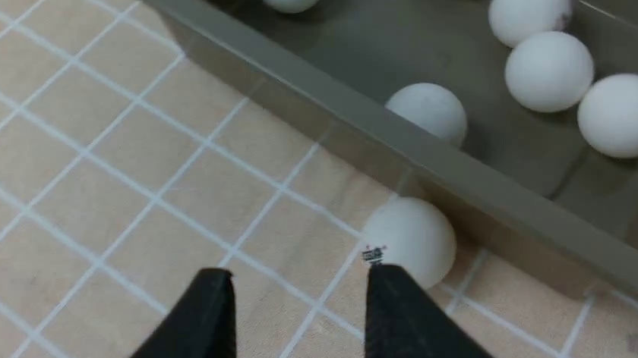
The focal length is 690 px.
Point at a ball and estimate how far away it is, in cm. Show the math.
Pixel: (625, 105)
Edges: (624, 73), (624, 158)
Apparent span = 158 - 73 = 85 px
True span ~ 3.9 cm
Depth = focal length * true span / apparent span = 690 * 3.9 / 85 = 31.7 cm
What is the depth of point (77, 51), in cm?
39.0
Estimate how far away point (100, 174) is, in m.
0.346
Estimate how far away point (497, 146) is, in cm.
34.6
